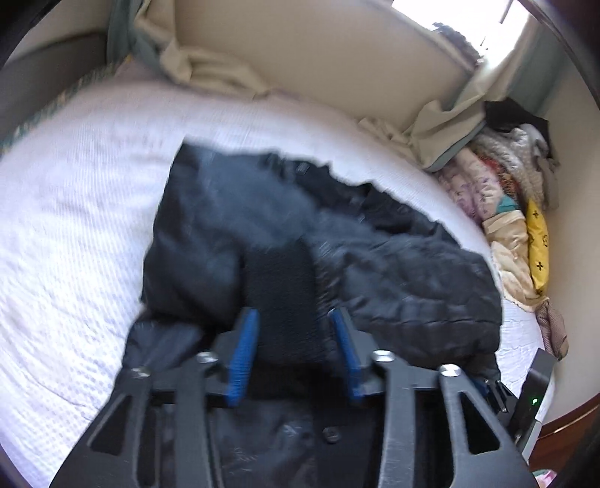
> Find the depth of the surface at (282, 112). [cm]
~49.9 centimetres
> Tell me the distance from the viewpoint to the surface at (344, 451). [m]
~0.127 metres
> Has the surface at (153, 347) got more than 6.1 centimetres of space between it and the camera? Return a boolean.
True
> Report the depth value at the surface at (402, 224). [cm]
~34.7 centimetres
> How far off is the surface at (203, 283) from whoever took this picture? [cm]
~14.4 centimetres
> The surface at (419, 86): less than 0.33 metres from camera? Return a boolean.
False
